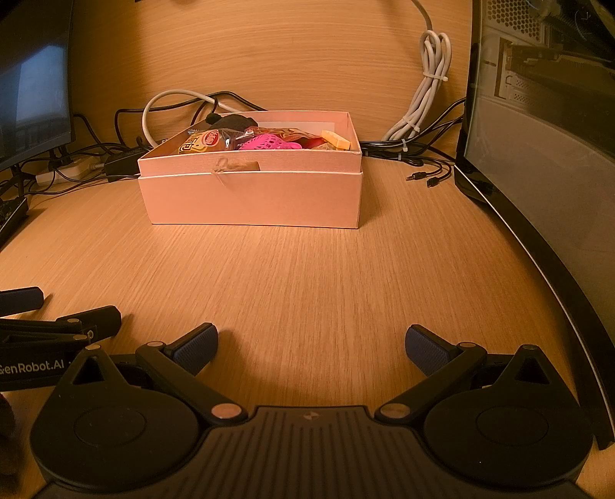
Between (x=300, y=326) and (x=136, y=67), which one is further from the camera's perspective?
(x=136, y=67)

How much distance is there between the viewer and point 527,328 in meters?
0.154

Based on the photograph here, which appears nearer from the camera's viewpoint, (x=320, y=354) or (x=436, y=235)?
(x=320, y=354)

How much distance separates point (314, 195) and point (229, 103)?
271 mm

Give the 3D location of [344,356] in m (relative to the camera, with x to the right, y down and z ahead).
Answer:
(0.017, 0.051, 0.148)

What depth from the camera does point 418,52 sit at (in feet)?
1.003

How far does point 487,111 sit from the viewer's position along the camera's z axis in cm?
24.3

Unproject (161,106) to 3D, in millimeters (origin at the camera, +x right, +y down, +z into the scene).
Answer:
(-253, -258, 376)

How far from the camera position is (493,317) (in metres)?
0.164

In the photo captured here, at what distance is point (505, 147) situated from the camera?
217 millimetres

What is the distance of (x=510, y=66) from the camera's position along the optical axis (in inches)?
7.47

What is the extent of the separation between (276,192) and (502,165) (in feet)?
0.722

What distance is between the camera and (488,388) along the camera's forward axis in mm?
60

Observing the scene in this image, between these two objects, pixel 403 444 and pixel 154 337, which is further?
pixel 154 337

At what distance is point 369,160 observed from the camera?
0.381 meters

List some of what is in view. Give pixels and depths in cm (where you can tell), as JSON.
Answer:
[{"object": "bundled white cable", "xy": [426, 93]}, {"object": "pink cardboard box", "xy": [250, 199], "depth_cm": 23.0}, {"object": "computer case", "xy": [546, 115]}, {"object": "yellow snack packet", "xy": [202, 142], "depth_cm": 23.9}]

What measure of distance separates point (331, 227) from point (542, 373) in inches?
7.86

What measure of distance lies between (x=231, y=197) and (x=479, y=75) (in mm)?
313
